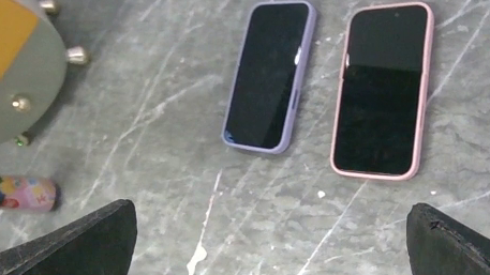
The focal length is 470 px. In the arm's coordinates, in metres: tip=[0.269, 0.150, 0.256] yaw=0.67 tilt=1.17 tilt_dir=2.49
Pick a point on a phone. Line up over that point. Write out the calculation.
Phone: pixel (376, 137)
Where the gripper would land: (448, 240)
Gap right in the image ≈ -0.048 m
Gap up in the image ≈ 0.086 m
Image right, in the arm's axes = (cos(yaw), sin(yaw)) = (cos(0.67), sin(0.67)) = (0.784, 0.621)
Image up, in the arm's axes = (-sin(yaw), cos(yaw)) = (-0.621, 0.784)
Move = gap right × image right + gap up × image up = -0.048 × (0.784, 0.621) + 0.086 × (-0.621, 0.784) = (-0.091, 0.038) m
Target = tip + move = (0.269, 0.150) + (-0.091, 0.038) = (0.178, 0.188) m
Distance to move = √((-0.091)² + 0.038²) = 0.099 m
Already lined up (within 0.02 m)? 0.099 ≥ 0.02, so no
